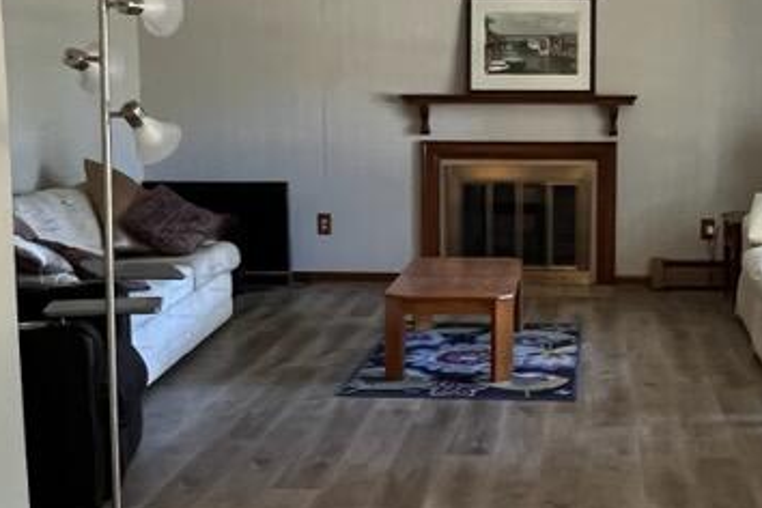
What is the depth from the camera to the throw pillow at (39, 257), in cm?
456.6
